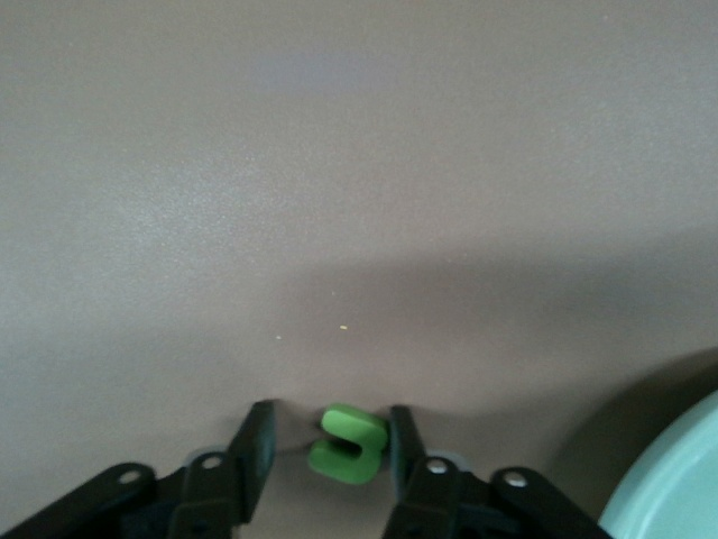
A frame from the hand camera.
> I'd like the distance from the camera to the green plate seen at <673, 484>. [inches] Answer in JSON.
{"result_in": 4.9}
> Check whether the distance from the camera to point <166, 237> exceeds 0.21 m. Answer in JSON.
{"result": false}
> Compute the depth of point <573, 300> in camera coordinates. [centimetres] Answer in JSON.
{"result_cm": 14.8}
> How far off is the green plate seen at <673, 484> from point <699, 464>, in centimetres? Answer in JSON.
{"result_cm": 2.2}
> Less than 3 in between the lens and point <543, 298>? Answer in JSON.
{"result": false}
